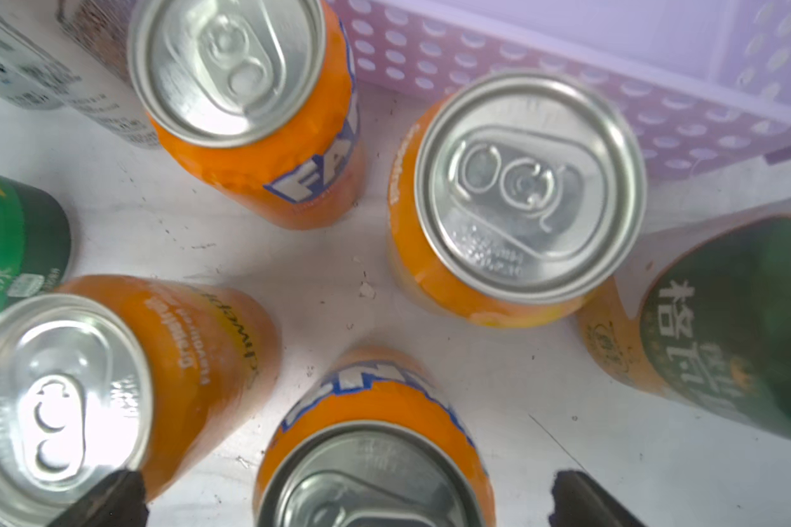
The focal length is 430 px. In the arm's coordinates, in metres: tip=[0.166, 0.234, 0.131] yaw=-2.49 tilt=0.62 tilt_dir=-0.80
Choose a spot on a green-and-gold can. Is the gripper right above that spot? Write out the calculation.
Green-and-gold can: at (790, 315)
Spot straight below the gripper: (352, 485)
Offset right in the picture ≈ 0.104 m
Offset up in the picture ≈ 0.037 m
Picture right, in the arm's axes = (cos(yaw), sin(yaw)) = (cos(-2.49), sin(-2.49)) = (-0.795, -0.606)
Picture up, in the arm's axes = (-sin(yaw), cos(yaw)) = (0.606, -0.795)
Move = offset right * picture right + offset up * picture up = 0.104 * (-0.795, -0.606) + 0.037 * (0.606, -0.795) = (-0.060, -0.092) m
Goal = tip + move = (0.166, 0.234) + (-0.060, -0.092) = (0.106, 0.142) m
Distance to move = sqrt((-0.060)^2 + (-0.092)^2) = 0.110 m
Lined up (within 0.02 m)? 0.110 >= 0.02, so no
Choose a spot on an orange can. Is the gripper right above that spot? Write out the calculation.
Orange can: at (243, 69)
Spot straight below the gripper: (352, 485)
Offset right in the picture ≈ -0.030 m
Offset up in the picture ≈ 0.099 m
Picture right, in the arm's axes = (cos(yaw), sin(yaw)) = (cos(-2.49), sin(-2.49)) = (-0.795, -0.606)
Picture up, in the arm's axes = (-sin(yaw), cos(yaw)) = (0.606, -0.795)
Move = offset right * picture right + offset up * picture up = -0.030 * (-0.795, -0.606) + 0.099 * (0.606, -0.795) = (0.084, -0.061) m
Goal = tip + move = (0.166, 0.234) + (0.084, -0.061) = (0.250, 0.173) m
Distance to move = sqrt(0.084^2 + (-0.061)^2) = 0.104 m
Lined up (within 0.02 m)? 0.104 >= 0.02, so no
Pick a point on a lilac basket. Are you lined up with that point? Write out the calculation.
Lilac basket: at (747, 0)
Spot straight below the gripper: (352, 485)
Offset right in the picture ≈ 0.184 m
Offset up in the picture ≈ 0.180 m
Picture right, in the arm's axes = (cos(yaw), sin(yaw)) = (cos(-2.49), sin(-2.49)) = (-0.795, -0.606)
Picture up, in the arm's axes = (-sin(yaw), cos(yaw)) = (0.606, -0.795)
Move = offset right * picture right + offset up * picture up = 0.184 * (-0.795, -0.606) + 0.180 * (0.606, -0.795) = (-0.037, -0.255) m
Goal = tip + move = (0.166, 0.234) + (-0.037, -0.255) = (0.129, -0.021) m
Distance to move = sqrt((-0.037)^2 + (-0.255)^2) = 0.258 m
Lined up (within 0.02 m)? 0.258 >= 0.02, so no
